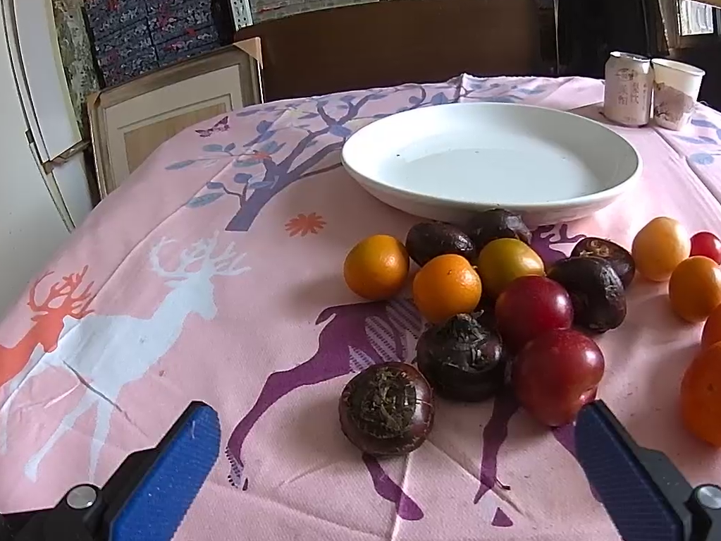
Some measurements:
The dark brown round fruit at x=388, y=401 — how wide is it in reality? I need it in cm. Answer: ~3.9 centimetres
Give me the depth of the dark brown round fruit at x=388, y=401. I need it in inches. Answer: ~6.7 inches
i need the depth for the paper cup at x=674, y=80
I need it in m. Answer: ~0.408 metres
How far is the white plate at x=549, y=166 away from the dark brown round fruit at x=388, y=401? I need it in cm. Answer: ~29.0 centimetres
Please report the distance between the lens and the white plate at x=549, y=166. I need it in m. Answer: ~0.369 metres
